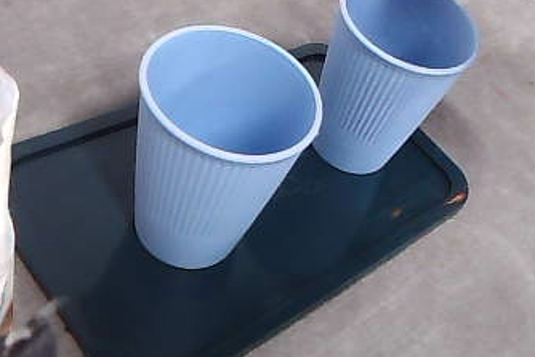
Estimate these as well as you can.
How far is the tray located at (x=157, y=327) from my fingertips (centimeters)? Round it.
Estimated at 25 cm.
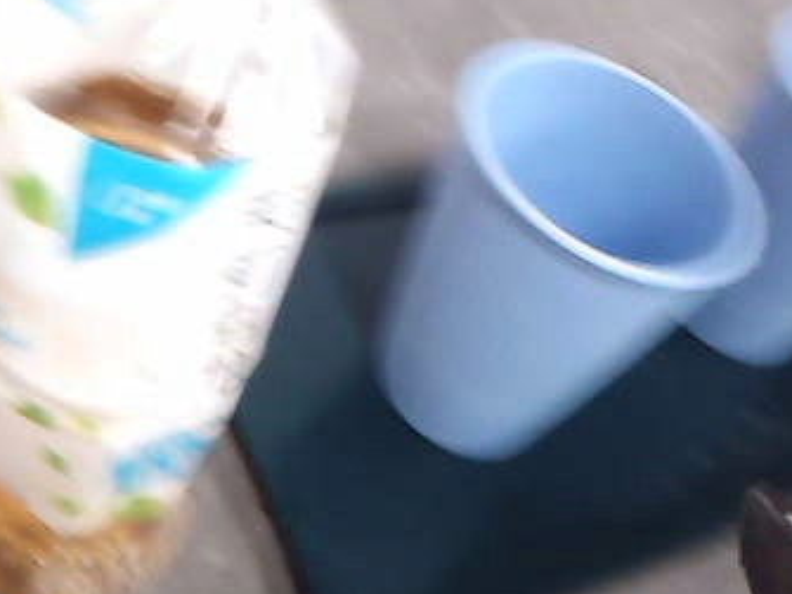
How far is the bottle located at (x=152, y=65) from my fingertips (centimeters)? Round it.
Estimated at 7 cm.
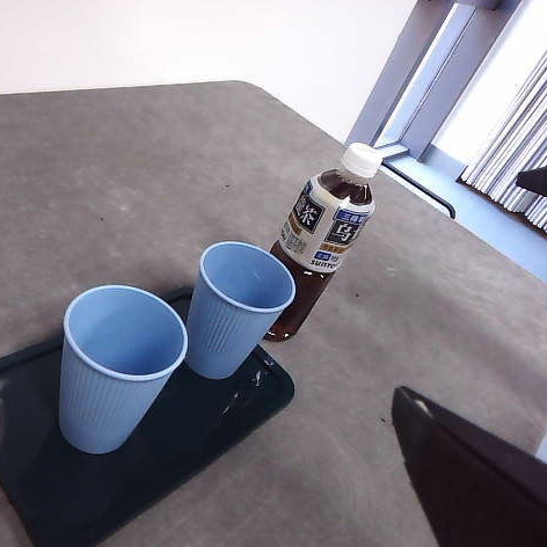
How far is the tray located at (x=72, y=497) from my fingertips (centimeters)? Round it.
Estimated at 28 cm.
